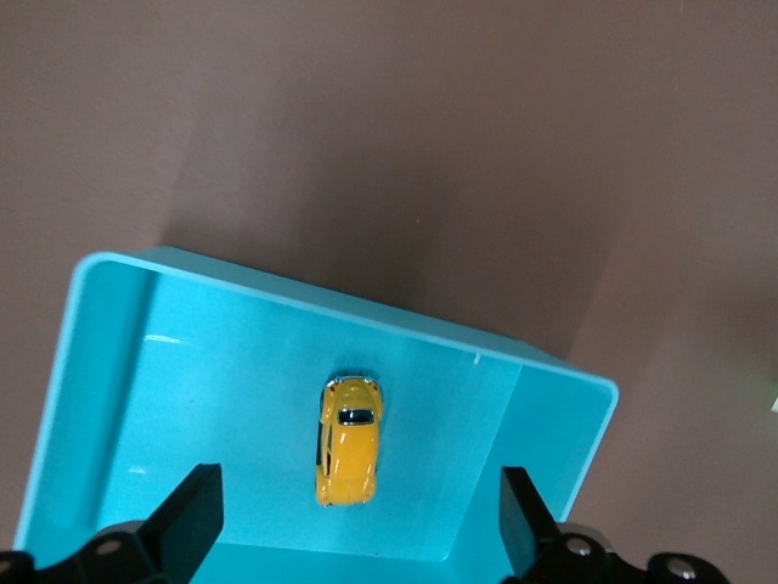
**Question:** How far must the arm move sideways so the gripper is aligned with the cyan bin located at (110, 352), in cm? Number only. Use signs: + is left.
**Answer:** +16

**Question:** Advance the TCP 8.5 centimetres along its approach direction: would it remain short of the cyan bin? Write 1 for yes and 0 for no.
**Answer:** 1

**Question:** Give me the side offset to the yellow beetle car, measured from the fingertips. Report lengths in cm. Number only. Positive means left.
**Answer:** +2

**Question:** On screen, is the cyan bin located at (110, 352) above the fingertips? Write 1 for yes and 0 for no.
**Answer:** 1

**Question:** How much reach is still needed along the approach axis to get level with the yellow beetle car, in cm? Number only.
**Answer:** 17

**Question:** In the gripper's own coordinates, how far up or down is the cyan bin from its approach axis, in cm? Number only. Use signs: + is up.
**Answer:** +2

